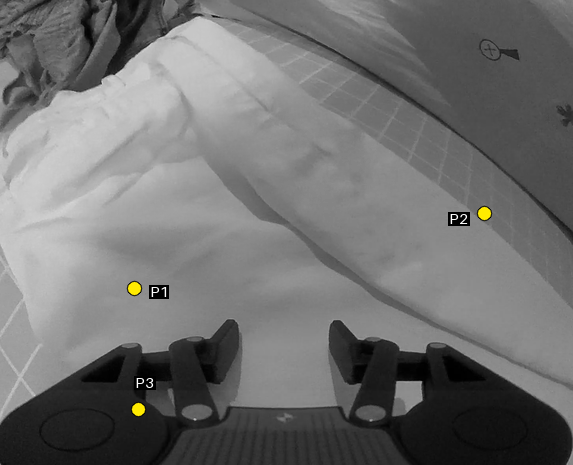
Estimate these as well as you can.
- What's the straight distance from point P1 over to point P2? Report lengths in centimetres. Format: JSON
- {"answer_cm": 32.9}
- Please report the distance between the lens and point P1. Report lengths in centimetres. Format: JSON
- {"answer_cm": 15.2}
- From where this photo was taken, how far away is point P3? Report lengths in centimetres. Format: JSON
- {"answer_cm": 5.3}
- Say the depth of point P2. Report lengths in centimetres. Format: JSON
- {"answer_cm": 27.1}
